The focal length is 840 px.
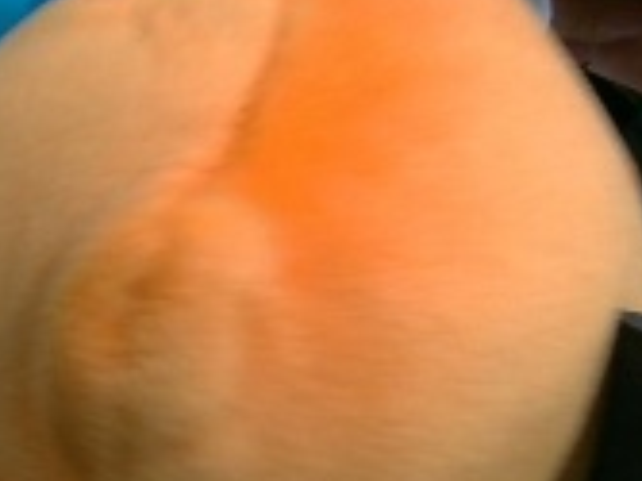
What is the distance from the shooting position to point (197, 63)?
8.8cm

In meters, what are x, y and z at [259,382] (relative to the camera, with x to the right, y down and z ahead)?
(-0.006, 0.013, 0.077)

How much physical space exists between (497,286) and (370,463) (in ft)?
0.069

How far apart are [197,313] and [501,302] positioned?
0.093 feet

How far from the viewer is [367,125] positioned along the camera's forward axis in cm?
8.0

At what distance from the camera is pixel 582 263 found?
0.091 m

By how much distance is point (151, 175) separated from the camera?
3.02 inches

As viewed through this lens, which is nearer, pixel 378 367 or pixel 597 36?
pixel 378 367

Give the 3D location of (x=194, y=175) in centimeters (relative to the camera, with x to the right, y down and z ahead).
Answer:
(-1.2, -0.6, 7.5)

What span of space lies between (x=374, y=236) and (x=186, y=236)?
17 millimetres

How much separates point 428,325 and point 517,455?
0.050 ft

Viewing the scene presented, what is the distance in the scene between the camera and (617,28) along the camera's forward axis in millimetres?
245

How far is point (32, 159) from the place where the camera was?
79 mm

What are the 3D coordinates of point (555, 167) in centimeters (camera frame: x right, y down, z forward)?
(2.3, -0.7, 8.9)

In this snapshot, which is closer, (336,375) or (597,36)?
(336,375)

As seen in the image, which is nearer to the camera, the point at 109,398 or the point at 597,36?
the point at 109,398

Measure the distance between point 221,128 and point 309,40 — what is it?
1.3 centimetres

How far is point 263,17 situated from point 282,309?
28mm

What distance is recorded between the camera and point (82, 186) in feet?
0.250

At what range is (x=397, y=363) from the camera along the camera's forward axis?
0.289 ft

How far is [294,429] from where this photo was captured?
7.5cm
